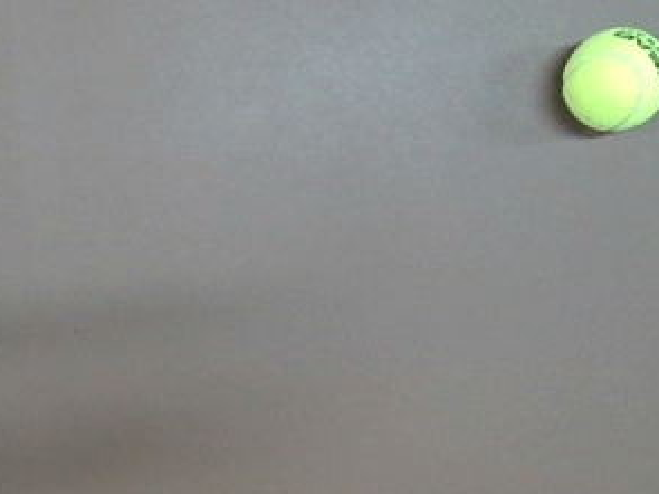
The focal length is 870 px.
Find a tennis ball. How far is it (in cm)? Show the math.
Position in the image: (617, 77)
Edge pixels: (618, 27), (618, 130)
Apparent size = 130 - 27 = 103 px
Physical size ≈ 6.7 cm
Distance from the camera = focal length × physical size / apparent size = 870 × 6.7 / 103 = 56.6 cm
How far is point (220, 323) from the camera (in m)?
0.651
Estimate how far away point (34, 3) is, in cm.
61.2
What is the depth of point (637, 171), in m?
0.619
